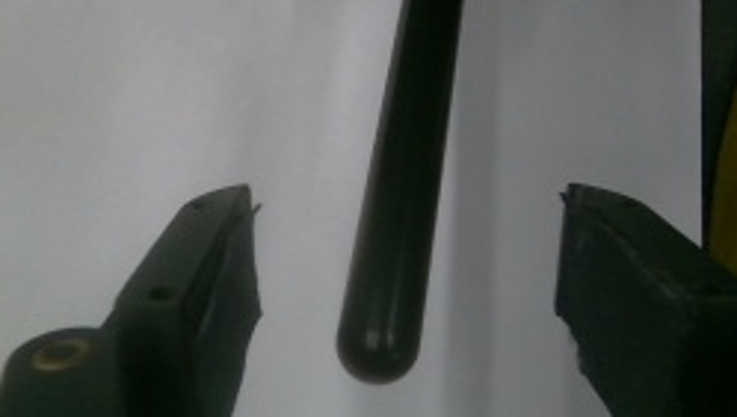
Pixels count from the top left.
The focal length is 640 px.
distant one of the slim black pen-like rod at 401,205, the spot at pixel 152,359 ... The slim black pen-like rod at 401,205
additional distance the spot at pixel 501,72 beyond the spot at pixel 631,365 ... 4.4 inches
the spot at pixel 383,297 observed depth ... 3.4 inches
the spot at pixel 167,181 depth value ... 7.2 inches
the spot at pixel 424,388 range from camera ... 6.7 inches
depth to the spot at pixel 460,102 ... 7.5 inches
